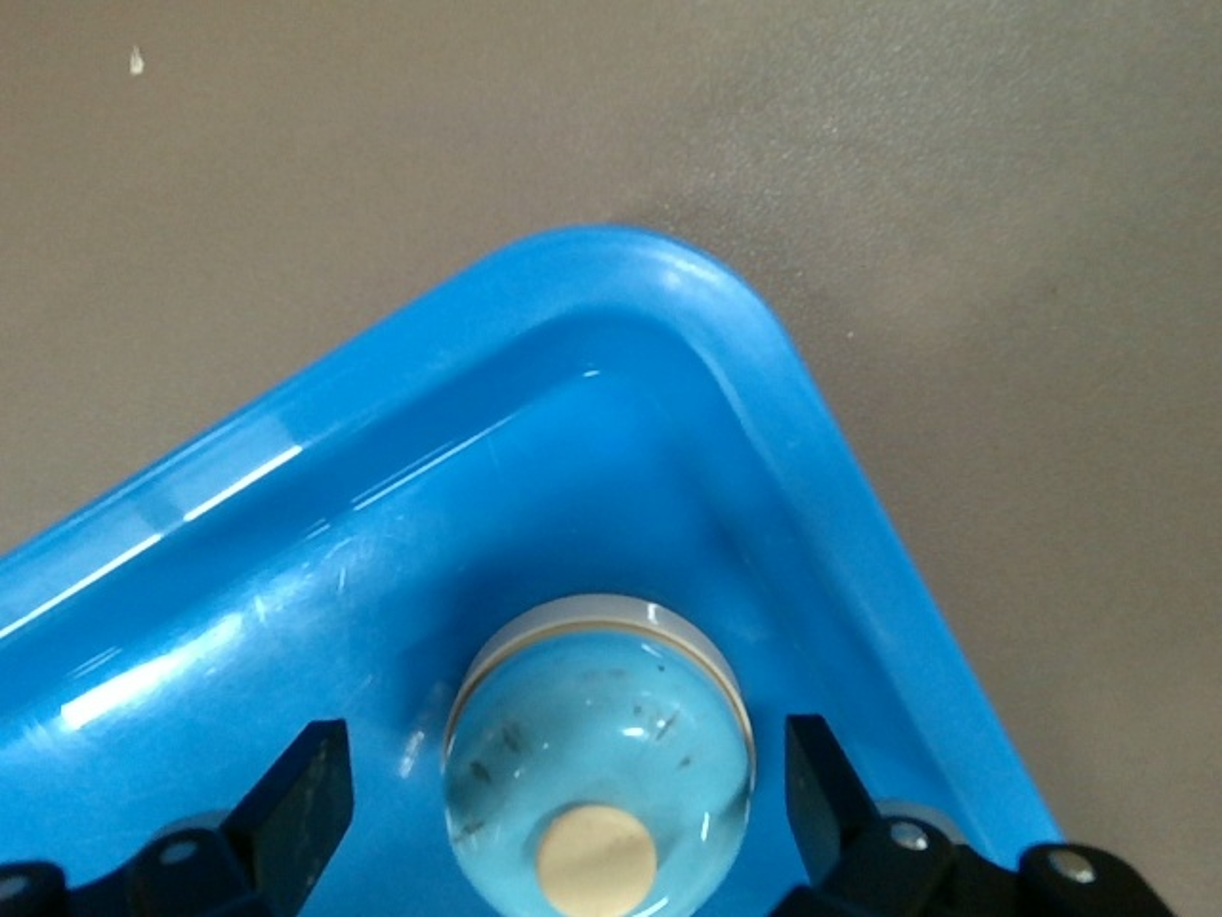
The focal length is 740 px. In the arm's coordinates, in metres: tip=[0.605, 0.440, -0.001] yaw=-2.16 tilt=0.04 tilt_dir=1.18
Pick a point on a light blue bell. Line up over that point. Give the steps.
Light blue bell: at (608, 688)
Where the gripper would land: (566, 730)
Error right in the picture ~ 0.011 m
Error up in the picture ~ 0.024 m
Picture right, in the arm's axes = (cos(yaw), sin(yaw)) = (cos(-2.16), sin(-2.16)) = (-0.556, -0.831)
Picture up, in the arm's axes = (-sin(yaw), cos(yaw)) = (0.831, -0.556)
Move = error right * picture right + error up * picture up = 0.011 * (-0.556, -0.831) + 0.024 * (0.831, -0.556) = (0.014, -0.022) m
New position = tip + move = (0.605, 0.440) + (0.014, -0.022) = (0.619, 0.418) m
Distance to move = sqrt(0.014**2 + (-0.022)**2) = 0.026 m
Lined up before the move (within 0.02 m)? 0.026 >= 0.02, so no
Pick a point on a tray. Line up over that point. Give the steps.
Tray: at (631, 258)
Where the gripper would land: (566, 730)
Error right in the picture ~ 0.016 m
Error up in the picture ~ 0.097 m
Picture right, in the arm's axes = (cos(yaw), sin(yaw)) = (cos(-2.16), sin(-2.16)) = (-0.556, -0.831)
Picture up, in the arm's axes = (-sin(yaw), cos(yaw)) = (0.831, -0.556)
Move = error right * picture right + error up * picture up = 0.016 * (-0.556, -0.831) + 0.097 * (0.831, -0.556) = (0.072, -0.067) m
New position = tip + move = (0.605, 0.440) + (0.072, -0.067) = (0.677, 0.373) m
Distance to move = sqrt(0.072**2 + (-0.067)**2) = 0.098 m
Lined up before the move (within 0.02 m)? 0.098 >= 0.02, so no
